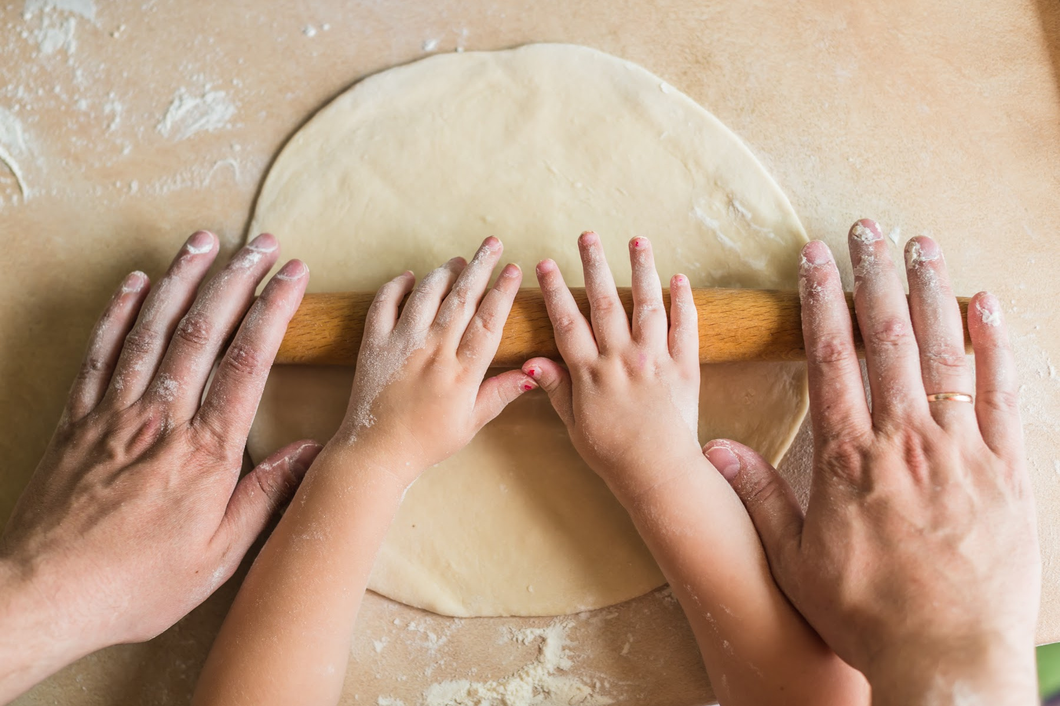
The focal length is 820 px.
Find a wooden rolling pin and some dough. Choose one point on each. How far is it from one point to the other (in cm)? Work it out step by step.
Wooden rolling pin: at (530, 324), depth ≈ 41.7 cm
Dough: at (536, 201), depth ≈ 45.3 cm
Difference in the image plane ≈ 7.0 cm
Depth difference = 45.3 - 41.7 = 3.6 cm
Total distance = √(difference in the image plane² + depth difference²) = √(7.0² + 3.6²) = 7.9 cm
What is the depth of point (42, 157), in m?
0.490
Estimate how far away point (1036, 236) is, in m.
0.491
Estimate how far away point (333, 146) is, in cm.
46.8
